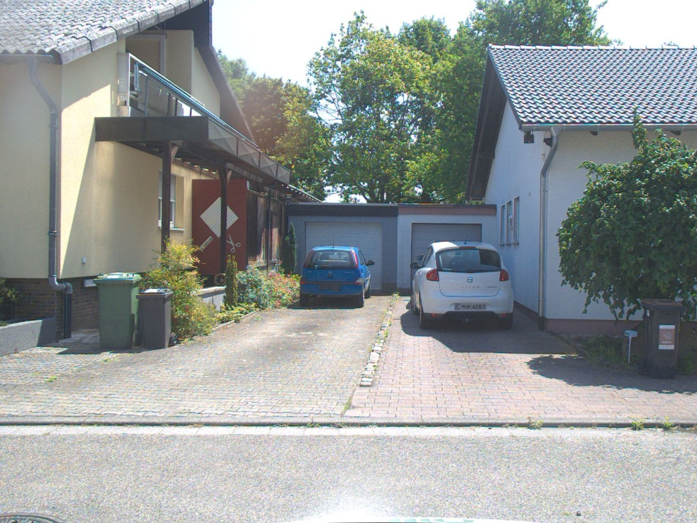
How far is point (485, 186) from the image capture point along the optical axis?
25559mm

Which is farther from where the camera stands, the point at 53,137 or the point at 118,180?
the point at 118,180

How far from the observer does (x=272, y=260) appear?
2014 cm

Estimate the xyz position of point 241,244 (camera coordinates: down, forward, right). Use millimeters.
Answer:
(-401, 17500, -2642)

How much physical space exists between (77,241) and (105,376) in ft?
12.6

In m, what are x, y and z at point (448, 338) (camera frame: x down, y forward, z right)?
(1.25, 11.83, 1.69)

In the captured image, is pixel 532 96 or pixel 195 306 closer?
pixel 195 306

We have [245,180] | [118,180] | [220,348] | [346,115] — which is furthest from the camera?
[346,115]

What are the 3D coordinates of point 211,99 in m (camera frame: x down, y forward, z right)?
(-4.12, 18.94, -3.65)

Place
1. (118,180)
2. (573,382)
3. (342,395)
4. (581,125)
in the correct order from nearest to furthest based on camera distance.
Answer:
(342,395) < (573,382) < (581,125) < (118,180)

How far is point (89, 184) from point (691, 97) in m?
11.2

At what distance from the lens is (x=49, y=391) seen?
7.50 m

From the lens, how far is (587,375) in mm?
8662

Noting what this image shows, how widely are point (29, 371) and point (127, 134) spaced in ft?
15.6

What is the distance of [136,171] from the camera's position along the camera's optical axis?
13961mm

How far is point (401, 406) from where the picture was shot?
7.05 meters

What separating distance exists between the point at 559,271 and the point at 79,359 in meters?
8.18

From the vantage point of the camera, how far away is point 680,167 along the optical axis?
8995mm

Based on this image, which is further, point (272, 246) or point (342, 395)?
point (272, 246)

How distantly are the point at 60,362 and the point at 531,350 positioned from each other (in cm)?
667

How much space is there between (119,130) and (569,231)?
7634 millimetres

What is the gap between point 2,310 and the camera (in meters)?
11.7

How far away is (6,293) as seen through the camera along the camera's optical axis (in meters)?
11.0
